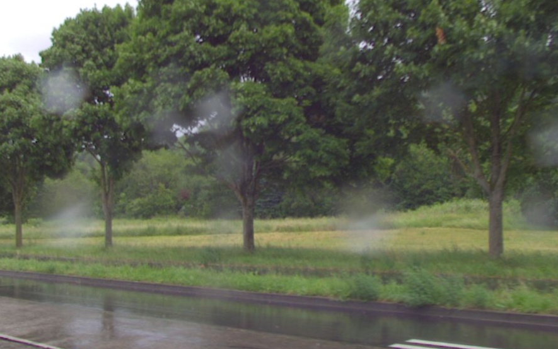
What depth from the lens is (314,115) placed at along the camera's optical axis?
22032 mm

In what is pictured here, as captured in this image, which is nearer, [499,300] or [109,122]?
[499,300]

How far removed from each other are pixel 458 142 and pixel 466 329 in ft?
32.5

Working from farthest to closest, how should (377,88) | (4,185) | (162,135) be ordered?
(4,185), (162,135), (377,88)

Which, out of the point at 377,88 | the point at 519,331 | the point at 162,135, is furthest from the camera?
the point at 162,135

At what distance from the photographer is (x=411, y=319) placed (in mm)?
11647

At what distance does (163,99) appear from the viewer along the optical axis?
70.4ft

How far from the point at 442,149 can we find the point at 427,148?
76 centimetres

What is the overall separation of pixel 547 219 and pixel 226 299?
113 ft

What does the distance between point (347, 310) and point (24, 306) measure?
6570 millimetres

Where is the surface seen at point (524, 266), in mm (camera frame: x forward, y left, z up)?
(17044, -6399, -2361)

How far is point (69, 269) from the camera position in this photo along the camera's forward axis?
19.9 m

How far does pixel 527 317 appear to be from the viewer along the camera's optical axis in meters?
10.6

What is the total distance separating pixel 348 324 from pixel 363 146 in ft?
30.7

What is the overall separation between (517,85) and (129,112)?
13137mm

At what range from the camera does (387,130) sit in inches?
829

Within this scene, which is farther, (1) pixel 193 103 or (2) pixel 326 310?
(1) pixel 193 103

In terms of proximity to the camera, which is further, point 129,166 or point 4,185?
point 4,185

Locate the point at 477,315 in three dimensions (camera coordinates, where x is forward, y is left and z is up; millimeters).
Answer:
(11058, -3394, -2366)

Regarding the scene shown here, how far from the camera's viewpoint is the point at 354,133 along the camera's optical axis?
22.5m

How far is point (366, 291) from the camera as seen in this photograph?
1245 centimetres

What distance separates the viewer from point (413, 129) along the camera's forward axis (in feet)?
70.1

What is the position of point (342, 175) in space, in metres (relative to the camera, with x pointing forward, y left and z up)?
(23.96, -2.31, -0.06)
